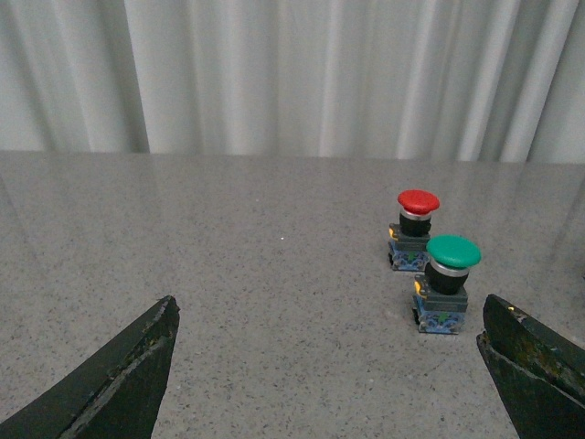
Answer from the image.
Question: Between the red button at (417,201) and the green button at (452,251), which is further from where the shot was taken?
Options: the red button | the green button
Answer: the red button

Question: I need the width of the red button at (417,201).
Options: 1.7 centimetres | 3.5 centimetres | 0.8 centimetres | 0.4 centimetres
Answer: 3.5 centimetres

